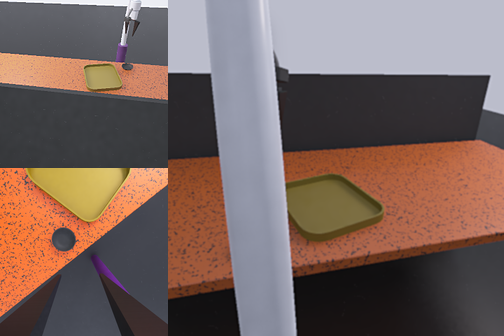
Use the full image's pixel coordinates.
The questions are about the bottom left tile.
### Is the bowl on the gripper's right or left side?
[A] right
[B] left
[B] left

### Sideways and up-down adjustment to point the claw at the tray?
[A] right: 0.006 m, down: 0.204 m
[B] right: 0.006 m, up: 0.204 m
[B] right: 0.006 m, up: 0.204 m

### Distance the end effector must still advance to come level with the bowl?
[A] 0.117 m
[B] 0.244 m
[B] 0.244 m

